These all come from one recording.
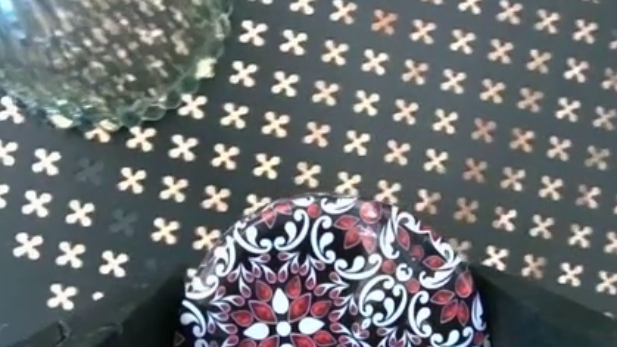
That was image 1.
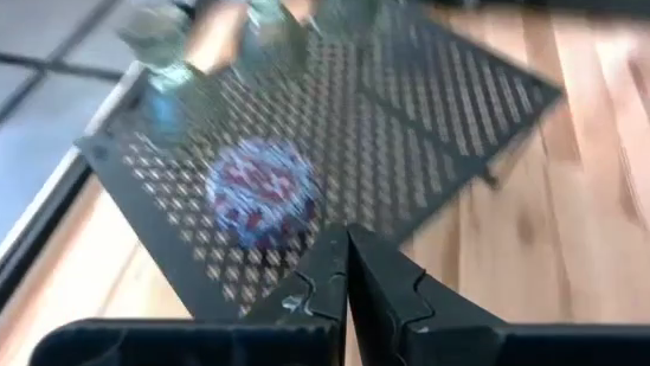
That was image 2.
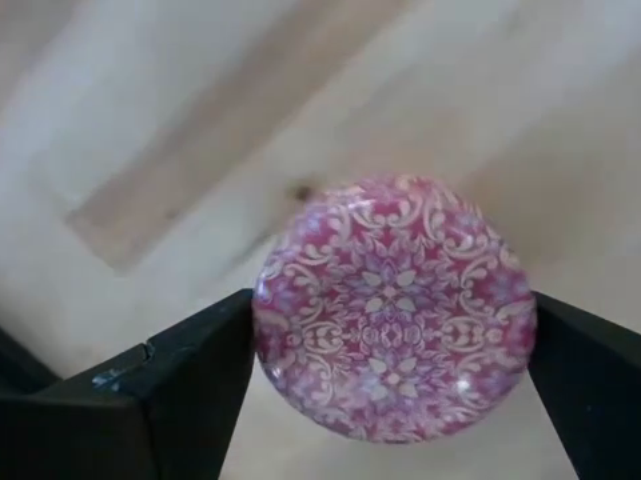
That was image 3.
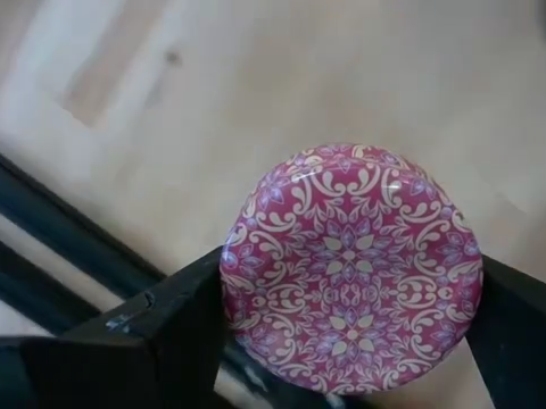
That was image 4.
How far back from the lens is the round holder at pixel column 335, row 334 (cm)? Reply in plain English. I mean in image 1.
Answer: 8.8 cm or so.
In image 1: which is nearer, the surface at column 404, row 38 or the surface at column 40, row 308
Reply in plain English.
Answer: The surface at column 40, row 308 is closest.
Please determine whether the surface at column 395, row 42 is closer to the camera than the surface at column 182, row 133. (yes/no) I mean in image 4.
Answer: Yes.
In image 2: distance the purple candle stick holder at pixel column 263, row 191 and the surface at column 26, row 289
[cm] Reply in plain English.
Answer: Just about 32.0 cm.
